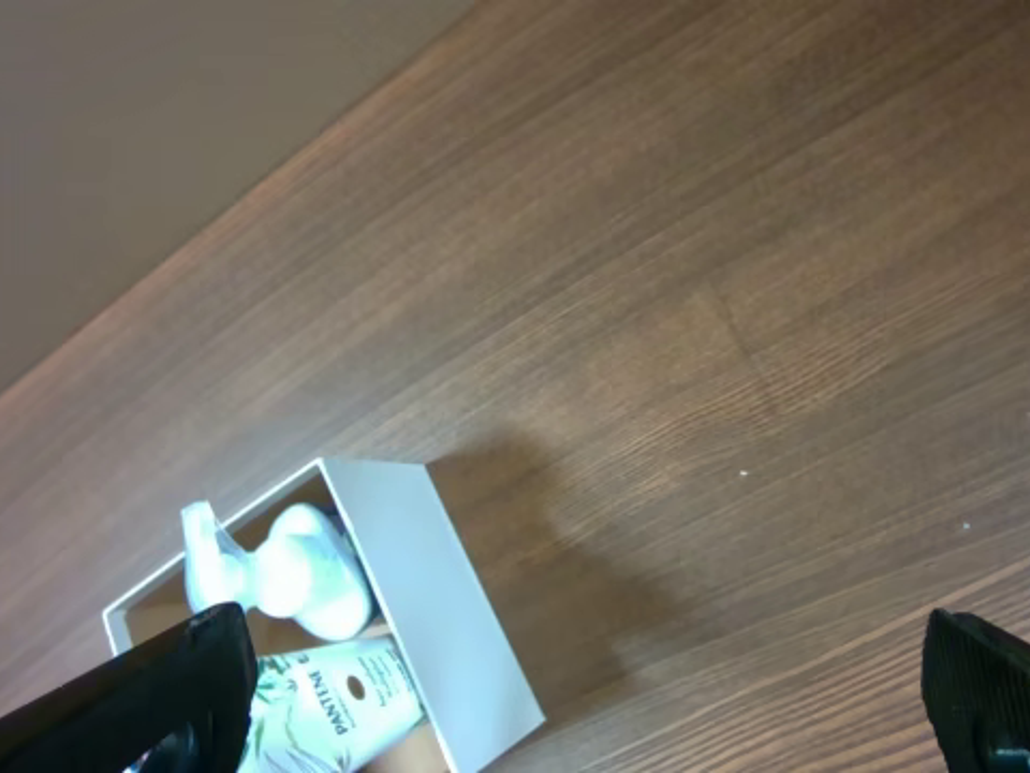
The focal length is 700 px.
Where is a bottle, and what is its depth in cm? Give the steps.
Pixel: (299, 578)
Edges: (186, 570), (362, 574)
Size in the image = √((362 - 186)² + (574 - 570)²) = 176 px
True size ≈ 8.4 cm
Depth = focal length × true size / size in the image = 700 × 8.4 / 176 = 33.4 cm
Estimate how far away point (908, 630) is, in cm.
37.1
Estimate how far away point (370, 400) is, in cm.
50.4
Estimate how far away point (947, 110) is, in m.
0.404
